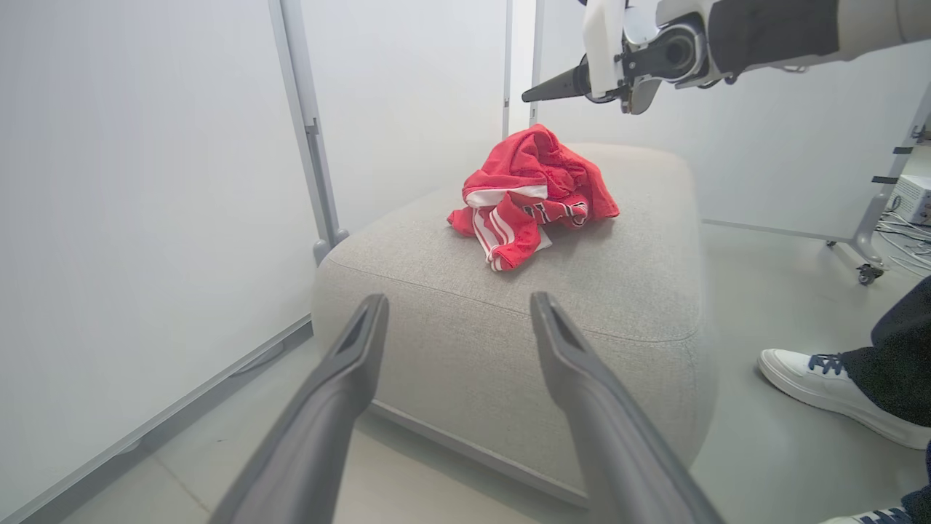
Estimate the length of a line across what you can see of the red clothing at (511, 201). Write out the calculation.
Real size ≈ 19.5 cm
Edges: (456, 230), (589, 162)
Size in pixels = sqrt((589 - 456)^2 + (230 - 162)^2) = 149 px
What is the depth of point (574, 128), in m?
1.31
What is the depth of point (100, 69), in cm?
41.8
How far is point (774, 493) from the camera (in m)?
0.49
